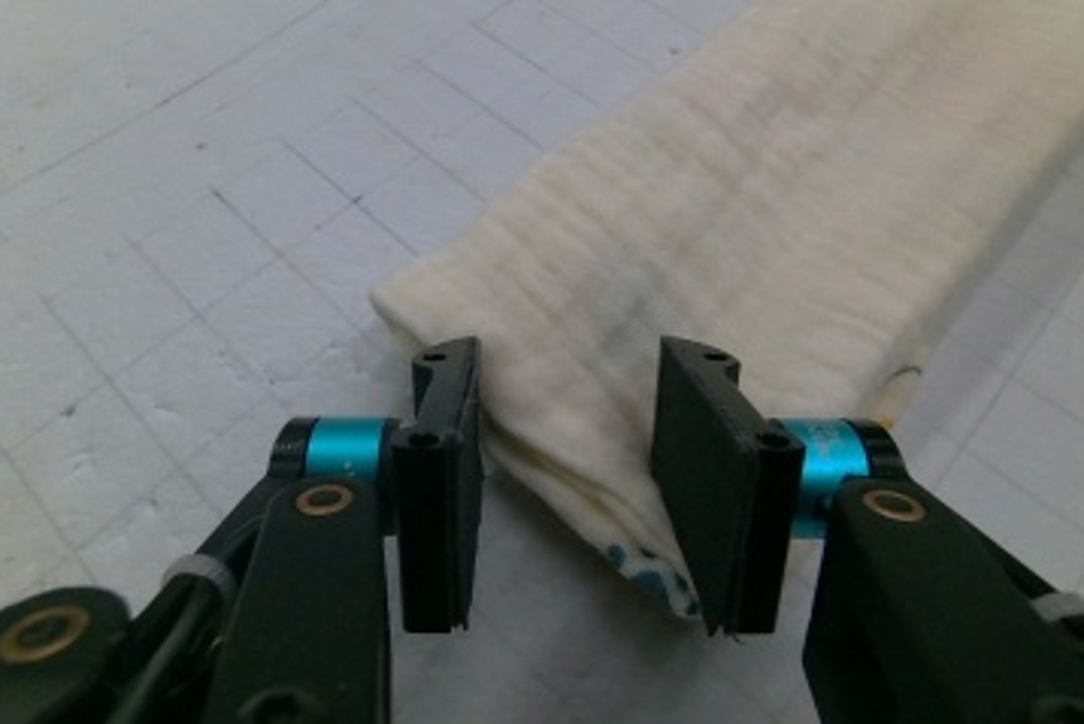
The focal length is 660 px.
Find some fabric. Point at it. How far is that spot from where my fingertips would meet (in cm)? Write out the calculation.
Where the fingertips would meet: at (565, 400), depth: about 11.2 cm
Fabric: at (770, 216), depth: about 12.9 cm
Ahead = object depth - fingertip depth = 12.9 - 11.2 = 1.7 cm
Right of the fingertips: about 4.2 cm
Down from the fingertips: about -3.5 cm
Distance = sqrt(ahead^2 + right^2 + down^2) = sqrt(1.7^2 + 4.2^2 + (-3.5)^2) = 5.7 cm
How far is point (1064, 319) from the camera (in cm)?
13.1
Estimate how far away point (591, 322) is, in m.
0.106
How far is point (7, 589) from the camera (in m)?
0.101
